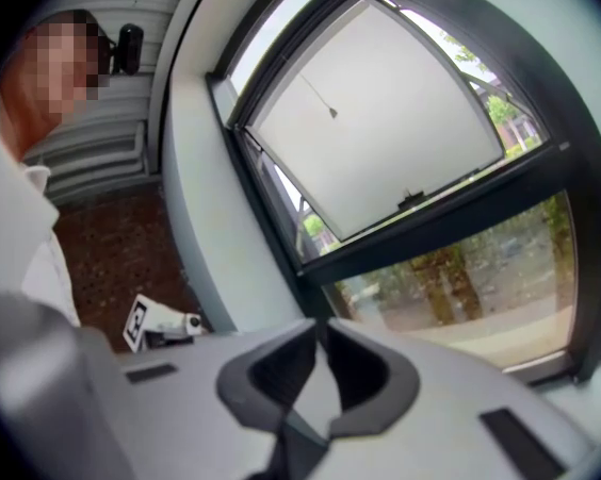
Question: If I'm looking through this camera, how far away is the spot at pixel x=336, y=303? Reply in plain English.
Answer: Approximately 681 mm.

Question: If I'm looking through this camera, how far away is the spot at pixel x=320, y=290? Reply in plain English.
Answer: Approximately 667 mm.

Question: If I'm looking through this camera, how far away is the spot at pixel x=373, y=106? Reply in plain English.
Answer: Approximately 454 mm.

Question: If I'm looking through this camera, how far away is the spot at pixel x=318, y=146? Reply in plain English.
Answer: Approximately 649 mm.

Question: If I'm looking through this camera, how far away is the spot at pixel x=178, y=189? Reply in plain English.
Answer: Approximately 538 mm.

